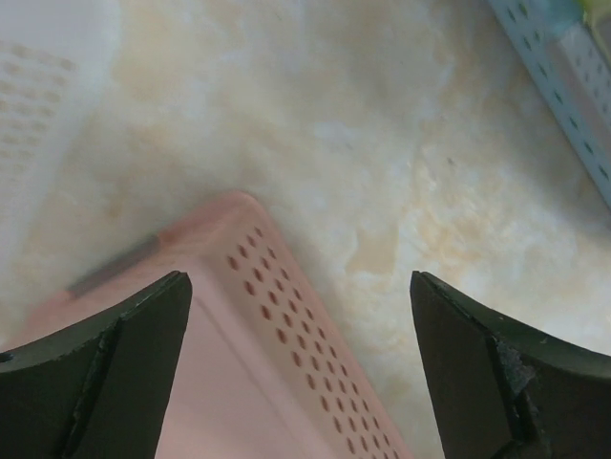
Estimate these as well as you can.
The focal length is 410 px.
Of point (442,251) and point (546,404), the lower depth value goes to point (546,404).
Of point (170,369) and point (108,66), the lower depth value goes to point (170,369).
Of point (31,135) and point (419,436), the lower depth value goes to point (31,135).
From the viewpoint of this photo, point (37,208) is 27.3 cm away.
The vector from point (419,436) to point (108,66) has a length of 31.4 cm.
